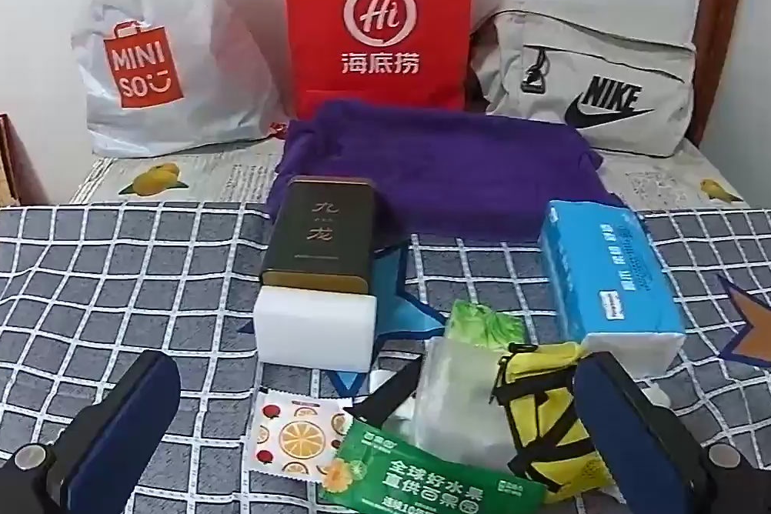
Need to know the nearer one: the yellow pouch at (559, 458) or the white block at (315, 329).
I'd say the yellow pouch.

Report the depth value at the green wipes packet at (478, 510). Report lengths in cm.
It's about 23.3 centimeters away.

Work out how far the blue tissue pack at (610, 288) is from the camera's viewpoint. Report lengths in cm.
About 31.7 centimeters from the camera.

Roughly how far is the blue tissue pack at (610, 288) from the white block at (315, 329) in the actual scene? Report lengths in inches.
Around 8.4 inches, point to point.

